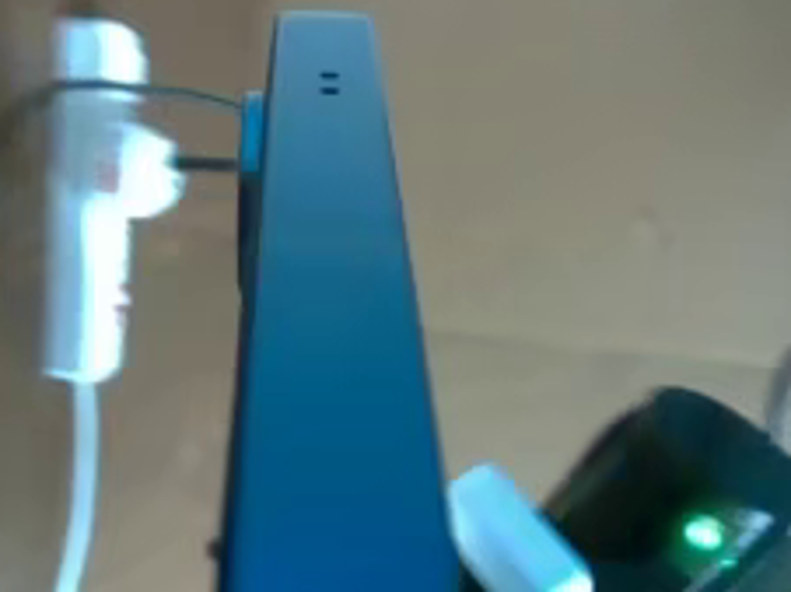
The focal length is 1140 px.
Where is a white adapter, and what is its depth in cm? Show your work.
Position in the image: (117, 183)
Edge pixels: (109, 376), (117, 23)
Apparent span = sqrt((117 - 109)^2 + (376 - 23)^2) = 353 px
True span: about 20.5 cm
Depth = focal length * true span / apparent span = 1140 * 20.5 / 353 = 66.2 cm
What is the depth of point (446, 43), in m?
1.000
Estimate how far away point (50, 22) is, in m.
0.620
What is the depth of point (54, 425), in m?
0.690
